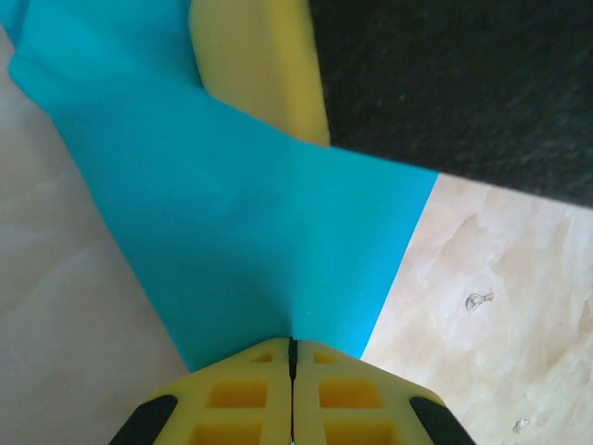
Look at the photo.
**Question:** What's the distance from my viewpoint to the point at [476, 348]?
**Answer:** ~13.1 cm

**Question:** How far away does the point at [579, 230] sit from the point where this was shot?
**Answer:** ~14.6 cm

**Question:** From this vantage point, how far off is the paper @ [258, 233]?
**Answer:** ~8.6 cm

